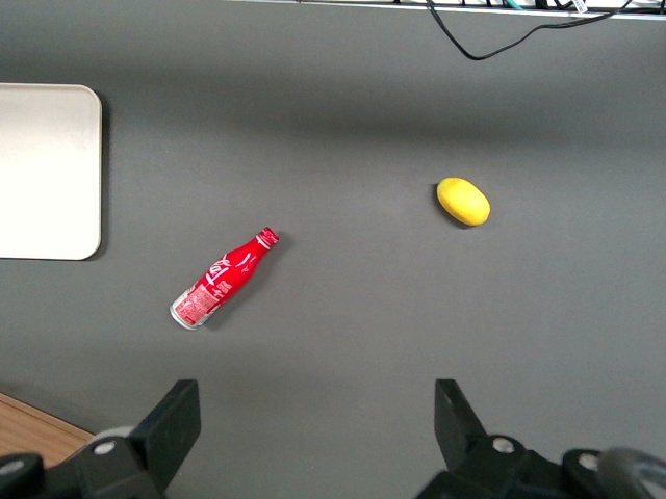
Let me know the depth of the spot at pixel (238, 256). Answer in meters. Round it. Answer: 0.56 m
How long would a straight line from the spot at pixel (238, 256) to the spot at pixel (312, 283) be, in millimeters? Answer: 117 mm
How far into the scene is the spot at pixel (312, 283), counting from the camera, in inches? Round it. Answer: 24 in
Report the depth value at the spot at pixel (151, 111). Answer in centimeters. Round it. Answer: 60 cm
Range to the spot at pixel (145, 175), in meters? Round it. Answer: 0.61 m
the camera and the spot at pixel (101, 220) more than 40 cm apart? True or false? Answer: true
